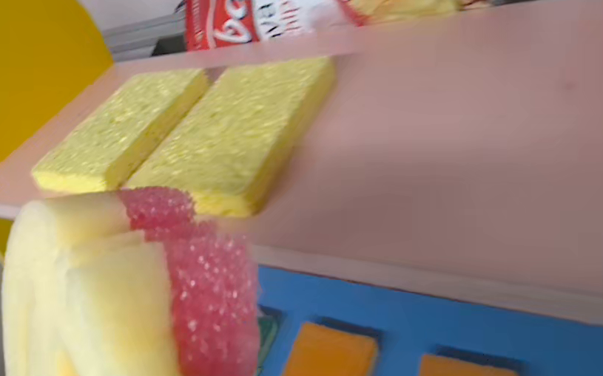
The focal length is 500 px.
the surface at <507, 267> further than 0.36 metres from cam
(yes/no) no
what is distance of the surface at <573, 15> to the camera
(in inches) 11 inches
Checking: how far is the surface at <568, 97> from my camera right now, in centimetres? 24 centimetres
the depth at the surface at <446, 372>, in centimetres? 43 centimetres
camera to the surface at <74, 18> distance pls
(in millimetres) 431 millimetres
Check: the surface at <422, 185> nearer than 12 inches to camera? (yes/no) yes
